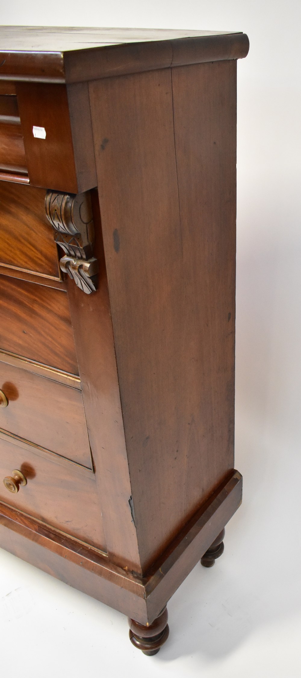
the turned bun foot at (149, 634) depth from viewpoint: 2.10 meters
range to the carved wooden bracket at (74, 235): 1.69 meters
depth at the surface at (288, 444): 2.80 meters
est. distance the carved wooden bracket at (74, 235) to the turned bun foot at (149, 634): 0.92 meters
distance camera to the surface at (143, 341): 1.86 meters
